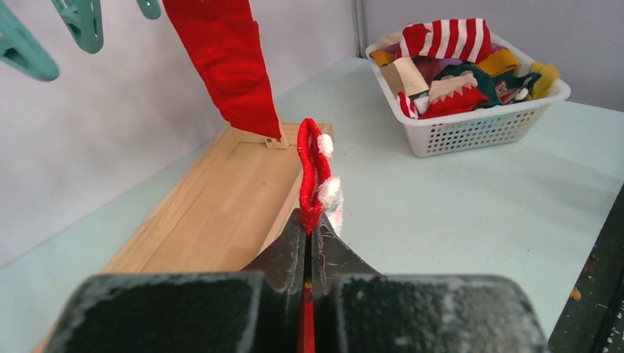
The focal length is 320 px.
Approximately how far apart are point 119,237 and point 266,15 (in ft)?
1.856

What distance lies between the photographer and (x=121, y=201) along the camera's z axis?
64.1 cm

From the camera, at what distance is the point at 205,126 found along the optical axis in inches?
28.69

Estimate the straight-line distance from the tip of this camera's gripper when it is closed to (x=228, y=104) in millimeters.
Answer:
300

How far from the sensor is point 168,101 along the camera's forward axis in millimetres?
647

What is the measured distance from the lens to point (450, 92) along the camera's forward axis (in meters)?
0.530

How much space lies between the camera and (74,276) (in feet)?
1.699

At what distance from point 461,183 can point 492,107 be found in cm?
13.3

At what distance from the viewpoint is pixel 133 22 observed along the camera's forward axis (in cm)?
55.1

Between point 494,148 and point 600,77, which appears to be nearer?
point 494,148

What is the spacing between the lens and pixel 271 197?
561 mm

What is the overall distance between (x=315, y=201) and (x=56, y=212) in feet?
2.215

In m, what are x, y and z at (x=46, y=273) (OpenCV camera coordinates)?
(-0.455, 0.163, 0.534)

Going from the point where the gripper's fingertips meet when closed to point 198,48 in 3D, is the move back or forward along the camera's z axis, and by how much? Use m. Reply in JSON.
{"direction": "forward", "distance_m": 0.187}

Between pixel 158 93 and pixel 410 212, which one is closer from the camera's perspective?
pixel 410 212

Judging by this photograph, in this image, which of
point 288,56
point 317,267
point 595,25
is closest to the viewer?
point 317,267

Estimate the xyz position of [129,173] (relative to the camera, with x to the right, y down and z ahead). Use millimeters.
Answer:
(-382, -10, 650)

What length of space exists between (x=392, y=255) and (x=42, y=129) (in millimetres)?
600

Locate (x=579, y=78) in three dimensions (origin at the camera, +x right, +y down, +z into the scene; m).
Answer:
(0.541, -0.203, 0.637)

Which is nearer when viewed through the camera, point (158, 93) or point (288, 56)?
point (158, 93)

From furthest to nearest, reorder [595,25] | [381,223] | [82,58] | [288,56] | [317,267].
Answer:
[288,56] > [595,25] > [82,58] > [381,223] > [317,267]

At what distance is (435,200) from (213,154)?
425 millimetres

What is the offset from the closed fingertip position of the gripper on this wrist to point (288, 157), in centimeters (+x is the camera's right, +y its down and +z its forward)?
(-4.9, -6.0, 49.0)

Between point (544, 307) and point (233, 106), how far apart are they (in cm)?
44.3

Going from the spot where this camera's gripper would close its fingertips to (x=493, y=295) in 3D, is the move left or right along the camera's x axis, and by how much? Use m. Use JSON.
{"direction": "right", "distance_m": 0.020}

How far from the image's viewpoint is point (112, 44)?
54.2 cm

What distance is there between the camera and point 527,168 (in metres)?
0.511
